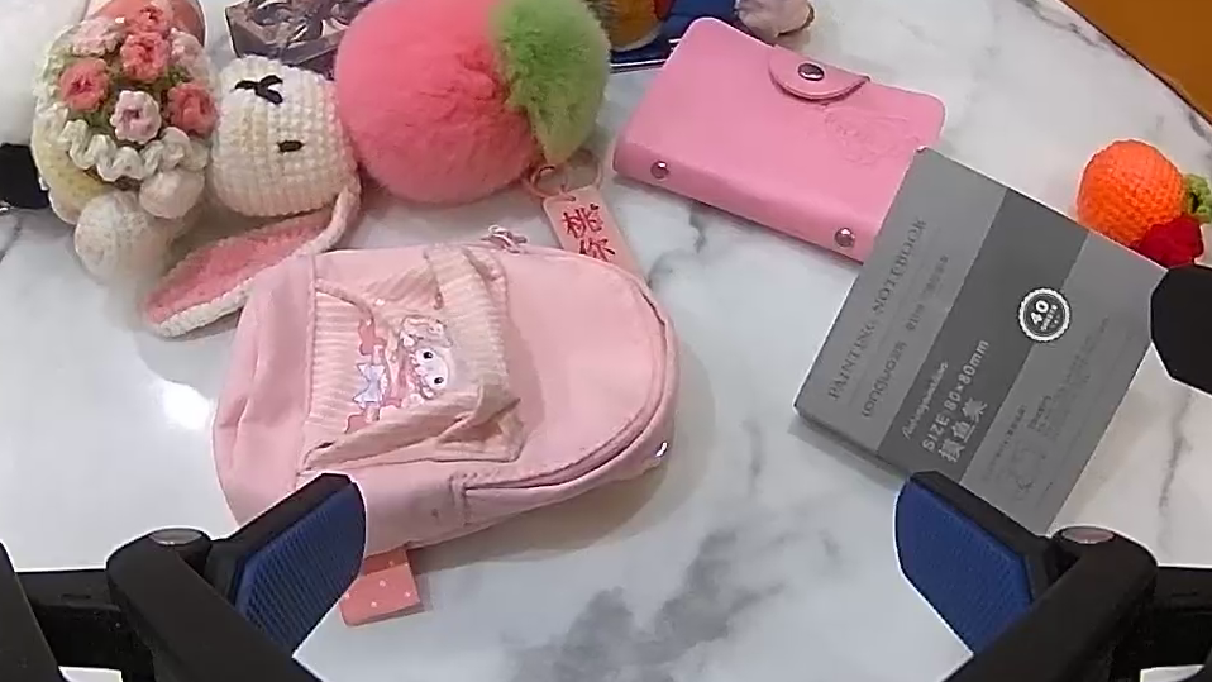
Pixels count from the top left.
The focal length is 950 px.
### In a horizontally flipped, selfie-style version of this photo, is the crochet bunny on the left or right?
right

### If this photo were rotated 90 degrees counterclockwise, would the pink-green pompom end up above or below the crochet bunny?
above

